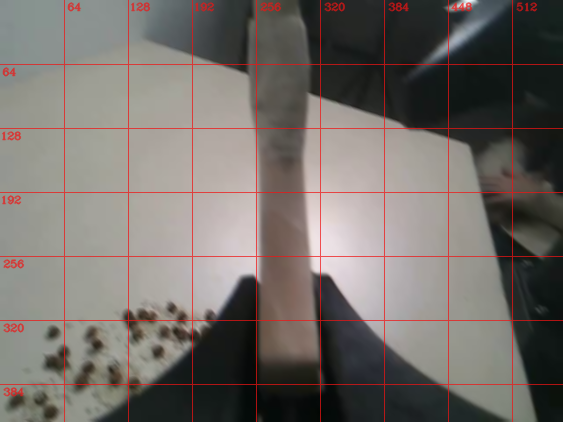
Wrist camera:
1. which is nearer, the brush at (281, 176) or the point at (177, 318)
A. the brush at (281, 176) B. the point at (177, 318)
A
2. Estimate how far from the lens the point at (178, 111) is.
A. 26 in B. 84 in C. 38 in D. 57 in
A
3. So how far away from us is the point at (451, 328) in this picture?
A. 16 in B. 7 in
A
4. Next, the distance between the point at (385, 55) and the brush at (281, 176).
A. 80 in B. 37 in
A
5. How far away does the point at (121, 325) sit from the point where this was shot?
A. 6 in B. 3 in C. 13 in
C
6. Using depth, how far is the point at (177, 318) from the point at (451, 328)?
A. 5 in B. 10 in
B
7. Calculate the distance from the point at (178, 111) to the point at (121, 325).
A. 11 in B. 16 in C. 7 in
B
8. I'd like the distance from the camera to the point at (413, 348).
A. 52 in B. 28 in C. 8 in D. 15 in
D
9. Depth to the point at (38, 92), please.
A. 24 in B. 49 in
A
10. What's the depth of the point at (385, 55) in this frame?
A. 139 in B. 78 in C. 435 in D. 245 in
B
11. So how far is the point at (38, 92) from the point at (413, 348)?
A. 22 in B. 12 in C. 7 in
A
